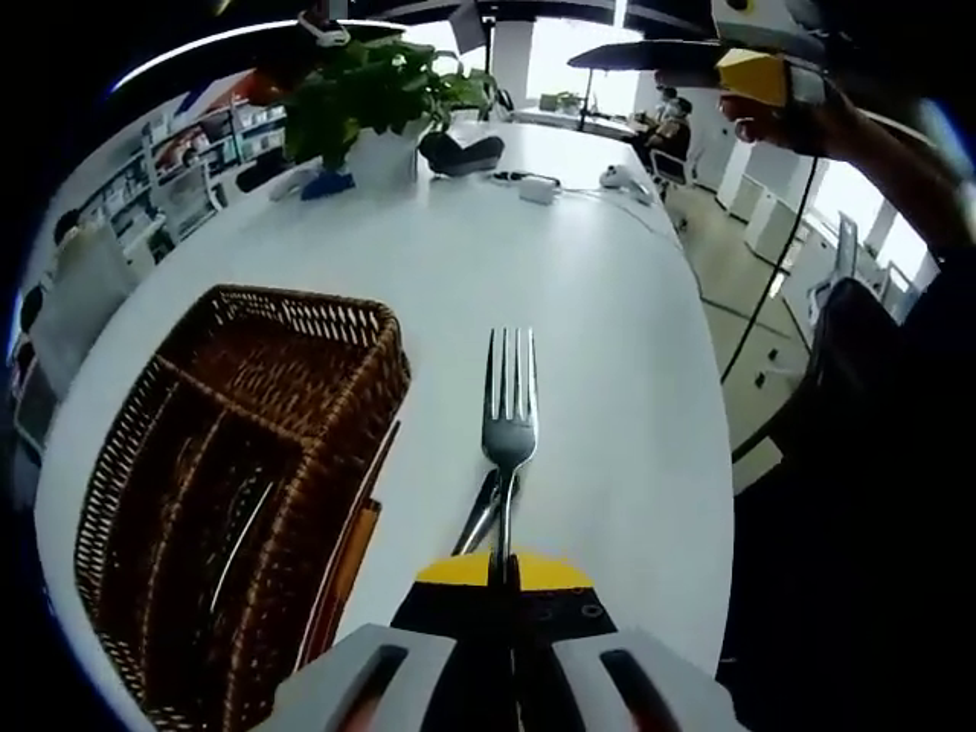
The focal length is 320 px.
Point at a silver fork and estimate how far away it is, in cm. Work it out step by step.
Pixel: (510, 420)
Edges: (485, 455), (532, 455)
Apparent size = 532 - 485 = 47 px
Real size ≈ 2.0 cm
Depth = focal length · real size / apparent size = 320 · 2.0 / 47 = 13.6 cm
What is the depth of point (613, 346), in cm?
24.9
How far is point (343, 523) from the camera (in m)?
0.15
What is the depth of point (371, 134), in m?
0.38
